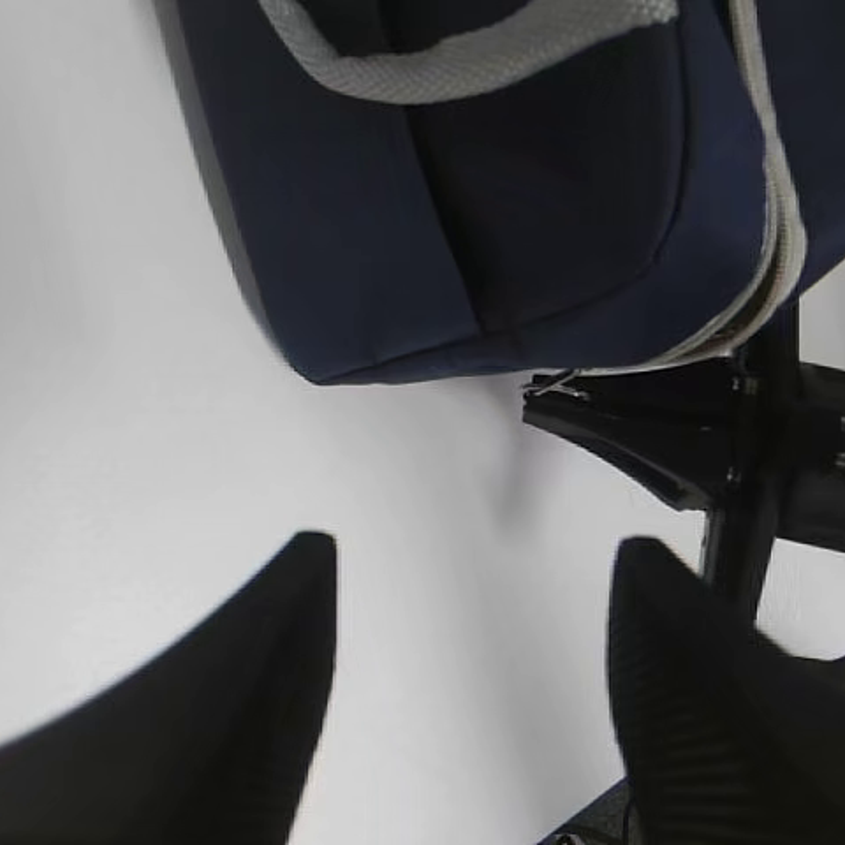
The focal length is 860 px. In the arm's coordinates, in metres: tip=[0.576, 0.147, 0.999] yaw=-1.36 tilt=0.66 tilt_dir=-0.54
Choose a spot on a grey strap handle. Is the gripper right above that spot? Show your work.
Grey strap handle: pixel (476, 62)
Going straight down, the gripper lands at: (190, 529)
Error right in the image ≈ 0.030 m
Error up in the image ≈ 0.114 m
Image right, in the arm's axes = (cos(yaw), sin(yaw)) = (cos(-1.36), sin(-1.36)) = (0.209, -0.978)
Image up, in the arm's axes = (-sin(yaw), cos(yaw)) = (0.978, 0.209)
Move = error right · image right + error up · image up = 0.030 · (0.209, -0.978) + 0.114 · (0.978, 0.209) = (0.118, -0.006) m
New position = tip + move = (0.576, 0.147) + (0.118, -0.006) = (0.694, 0.141) m
Distance to move = √(0.118² + (-0.006)²) = 0.118 m
Lined up (within 0.02 m)? 0.118 ≥ 0.02, so no
